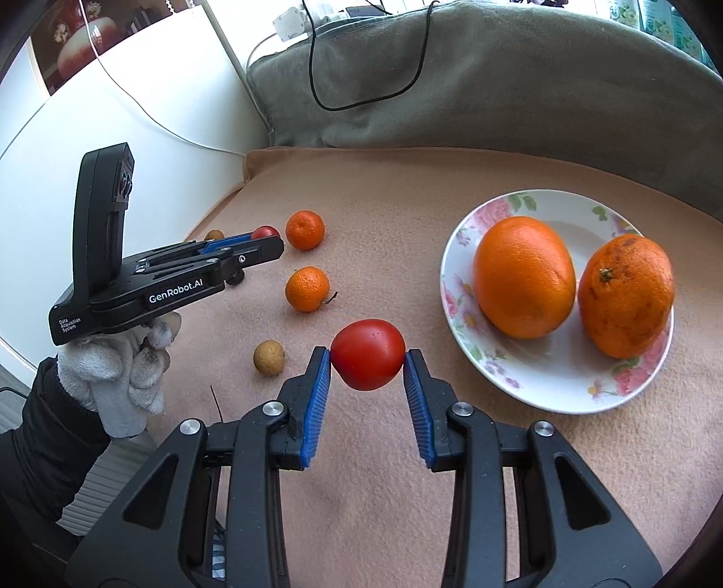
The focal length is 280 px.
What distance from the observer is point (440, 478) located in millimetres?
124

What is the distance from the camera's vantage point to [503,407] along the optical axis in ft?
0.453

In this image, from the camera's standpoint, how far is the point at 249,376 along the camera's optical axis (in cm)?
20.9

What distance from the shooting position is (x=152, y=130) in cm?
29.1

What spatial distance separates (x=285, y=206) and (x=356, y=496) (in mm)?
346

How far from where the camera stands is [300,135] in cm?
42.9

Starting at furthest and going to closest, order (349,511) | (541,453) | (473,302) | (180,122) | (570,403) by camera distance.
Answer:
(180,122) > (473,302) > (349,511) > (570,403) > (541,453)

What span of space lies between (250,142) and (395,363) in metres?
0.509

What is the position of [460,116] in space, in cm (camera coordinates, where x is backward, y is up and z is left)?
(-24.4, 18.0, -10.3)

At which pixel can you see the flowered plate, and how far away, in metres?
(560,398), 0.110 metres

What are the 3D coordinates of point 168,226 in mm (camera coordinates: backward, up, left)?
(-376, 99, 327)

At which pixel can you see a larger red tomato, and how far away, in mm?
[368,354], 111 mm

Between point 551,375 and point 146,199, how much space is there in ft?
1.741

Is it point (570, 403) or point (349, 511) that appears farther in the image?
point (349, 511)

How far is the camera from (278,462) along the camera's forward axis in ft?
0.206

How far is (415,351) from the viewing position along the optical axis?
0.372 ft

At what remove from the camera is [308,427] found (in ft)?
0.240

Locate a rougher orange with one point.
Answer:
(625, 295)

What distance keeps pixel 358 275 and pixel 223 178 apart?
1.198 ft

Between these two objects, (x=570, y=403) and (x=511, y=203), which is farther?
(x=511, y=203)

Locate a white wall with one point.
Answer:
(113, 136)
